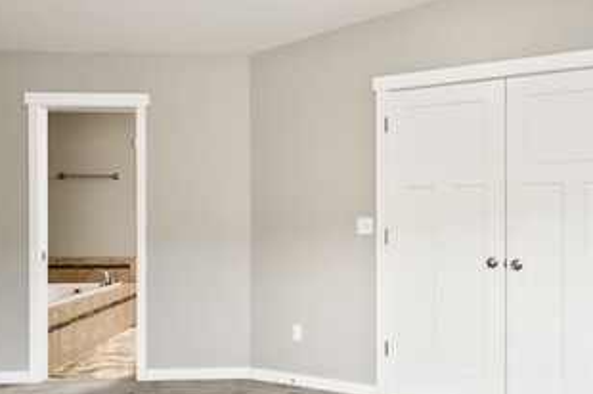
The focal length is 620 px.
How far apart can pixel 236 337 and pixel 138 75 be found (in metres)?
2.06

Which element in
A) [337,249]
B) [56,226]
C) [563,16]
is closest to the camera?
[563,16]

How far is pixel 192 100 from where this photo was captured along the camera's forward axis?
15.3 ft

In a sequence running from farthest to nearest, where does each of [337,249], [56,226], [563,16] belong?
[56,226]
[337,249]
[563,16]

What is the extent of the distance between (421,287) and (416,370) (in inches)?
20.7

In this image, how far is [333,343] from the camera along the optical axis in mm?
4158

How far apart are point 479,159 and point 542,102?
48cm

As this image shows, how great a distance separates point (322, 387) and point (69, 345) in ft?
7.60

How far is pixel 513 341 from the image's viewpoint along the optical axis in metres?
3.45

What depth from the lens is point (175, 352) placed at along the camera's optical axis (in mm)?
4564

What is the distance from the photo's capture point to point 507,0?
11.6 ft

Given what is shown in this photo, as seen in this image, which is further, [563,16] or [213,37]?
[213,37]

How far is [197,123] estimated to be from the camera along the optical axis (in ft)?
15.3

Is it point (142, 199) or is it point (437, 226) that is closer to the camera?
point (437, 226)

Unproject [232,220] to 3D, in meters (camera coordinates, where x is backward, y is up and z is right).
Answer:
(-4.61, -0.18, -0.46)

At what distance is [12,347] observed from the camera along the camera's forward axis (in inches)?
181

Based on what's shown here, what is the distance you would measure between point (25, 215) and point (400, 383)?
9.56 feet

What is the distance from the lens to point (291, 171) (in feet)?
14.5

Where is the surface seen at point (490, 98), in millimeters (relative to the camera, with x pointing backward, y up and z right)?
(-3567, 581, 1154)

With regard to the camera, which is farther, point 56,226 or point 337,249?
point 56,226

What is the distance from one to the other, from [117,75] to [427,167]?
2.42 metres

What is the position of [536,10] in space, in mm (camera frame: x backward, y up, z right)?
(-3440, 1064, 1377)

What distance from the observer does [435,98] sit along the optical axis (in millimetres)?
3782
